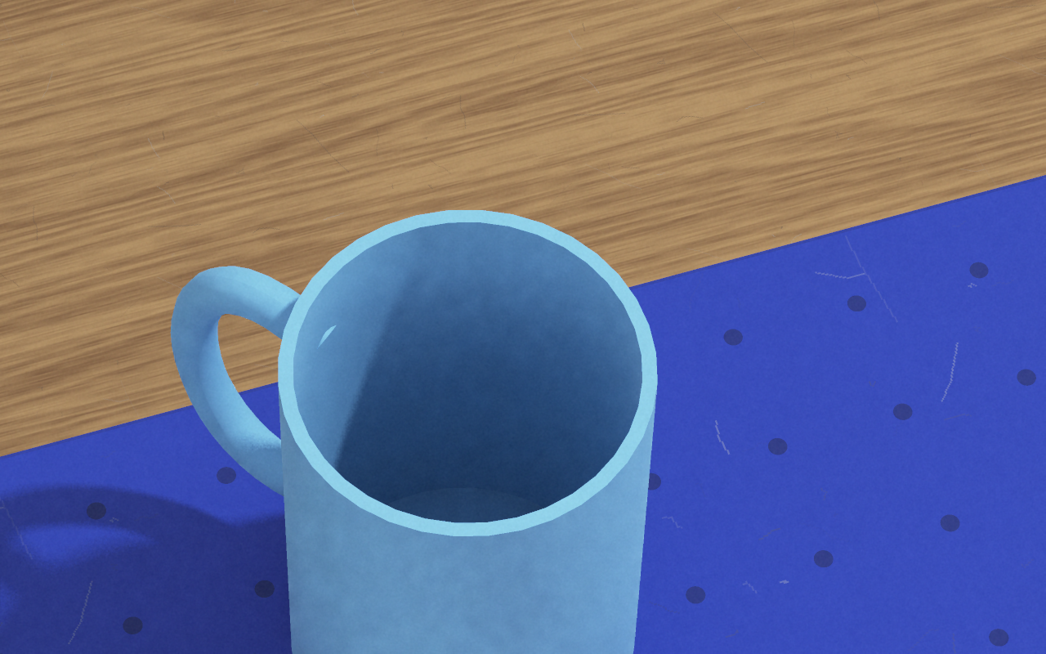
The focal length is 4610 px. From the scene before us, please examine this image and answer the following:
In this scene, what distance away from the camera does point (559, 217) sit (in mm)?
2128

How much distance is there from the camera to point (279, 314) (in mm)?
943

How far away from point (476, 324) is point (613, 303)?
0.047 meters

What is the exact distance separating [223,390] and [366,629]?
0.248 feet

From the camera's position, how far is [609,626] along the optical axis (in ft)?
3.164

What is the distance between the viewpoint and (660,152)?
2.148 meters

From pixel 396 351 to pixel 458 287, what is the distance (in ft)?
0.081

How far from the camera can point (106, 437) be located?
3.413 ft

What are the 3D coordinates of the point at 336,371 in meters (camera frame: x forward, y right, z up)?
(0.961, -0.039, -0.009)

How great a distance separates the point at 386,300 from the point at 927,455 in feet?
0.500

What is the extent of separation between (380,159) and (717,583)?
3.715 ft

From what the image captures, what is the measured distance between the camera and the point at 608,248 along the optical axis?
83.47 inches

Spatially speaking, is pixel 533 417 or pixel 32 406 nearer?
pixel 533 417

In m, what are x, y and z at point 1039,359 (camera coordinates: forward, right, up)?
(1.056, 0.118, -0.007)

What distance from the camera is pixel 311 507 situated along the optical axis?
922mm

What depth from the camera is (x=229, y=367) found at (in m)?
2.083

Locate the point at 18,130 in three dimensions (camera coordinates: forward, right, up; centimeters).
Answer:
(214.7, -23.5, 9.2)

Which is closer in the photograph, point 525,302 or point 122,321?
point 525,302

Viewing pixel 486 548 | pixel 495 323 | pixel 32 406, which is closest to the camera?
pixel 486 548

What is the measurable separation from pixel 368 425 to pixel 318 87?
1.179 metres

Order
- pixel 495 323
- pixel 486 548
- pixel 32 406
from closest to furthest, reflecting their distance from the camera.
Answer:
pixel 486 548 < pixel 495 323 < pixel 32 406

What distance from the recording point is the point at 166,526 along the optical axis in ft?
3.375
